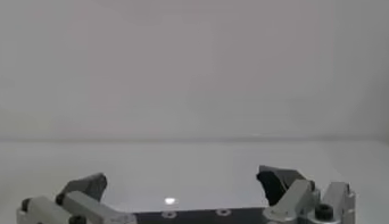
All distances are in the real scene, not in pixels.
1. Please give distance of point [6, 40] from point [192, 88]. Round it. Use a full sentence.
The distance of point [6, 40] from point [192, 88] is about 12 inches.
2. By how much does the camera's distance to point [108, 27] exceed its distance to point [157, 195]? Round it. Use a full sentence.
The depth of point [108, 27] exceeds that of point [157, 195] by 5 inches.
3. Given 13 inches, is point [192, 88] nearer the camera than that?
No.
4. How far is point [366, 41] located from point [223, 4]? Round it. Use a full sentence.
Point [366, 41] and point [223, 4] sit about 9 inches from each other.
5. Quick check: how far is point [372, 164] from point [108, 27]? Round it. Tell me briefly.
Straight-line distance, point [372, 164] to point [108, 27]: 17 inches.
6. How far back from the lens is point [223, 4]? Round it. Use a full sentence.
The depth of point [223, 4] is 22 inches.
